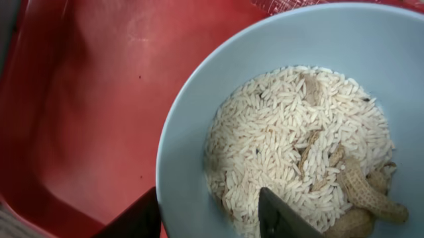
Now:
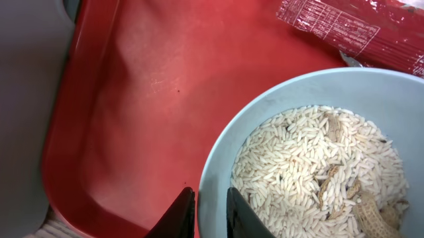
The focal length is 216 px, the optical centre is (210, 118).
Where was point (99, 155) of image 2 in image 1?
[53, 141]
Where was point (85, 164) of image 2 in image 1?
[37, 149]
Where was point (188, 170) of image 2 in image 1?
[146, 164]
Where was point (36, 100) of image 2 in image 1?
out of view
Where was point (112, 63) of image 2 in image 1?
[70, 39]
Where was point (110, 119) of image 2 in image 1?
[66, 102]
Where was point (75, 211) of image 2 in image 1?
[23, 199]
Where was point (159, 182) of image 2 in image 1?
[115, 174]
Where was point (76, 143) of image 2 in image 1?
[27, 126]
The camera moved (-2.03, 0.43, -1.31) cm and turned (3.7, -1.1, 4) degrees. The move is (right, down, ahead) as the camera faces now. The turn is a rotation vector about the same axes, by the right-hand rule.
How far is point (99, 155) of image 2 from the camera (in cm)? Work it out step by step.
Same point in image 1: (53, 141)
Lens distortion: small
With the camera's turn undone = (53, 141) rotated by (-3.7, 1.1, -4) degrees = (60, 166)
Parallax in x = 60 - 99 = -39 px
Pixels from centre = 60 - 210 = -150 px
Depth = (focal length × move right - pixels from centre × move ahead) / parallax = (216 × (-2.03) - (-150) × (-1.31)) / (-39) = (-438.48 - 196.5) / (-39) = -634.98 / (-39) = 16.3 cm
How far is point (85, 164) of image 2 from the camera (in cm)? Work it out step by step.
Same point in image 1: (37, 149)
Lens distortion: small
With the camera's turn undone = (37, 149) rotated by (-3.7, 1.1, -4) degrees = (45, 175)
Parallax in x = 45 - 85 = -40 px
Pixels from centre = 45 - 210 = -165 px
Depth = (focal length × move right - pixels from centre × move ahead) / parallax = (216 × (-2.03) - (-165) × (-1.31)) / (-40) = (-438.48 - 216.15) / (-40) = -654.63 / (-40) = 16.4 cm
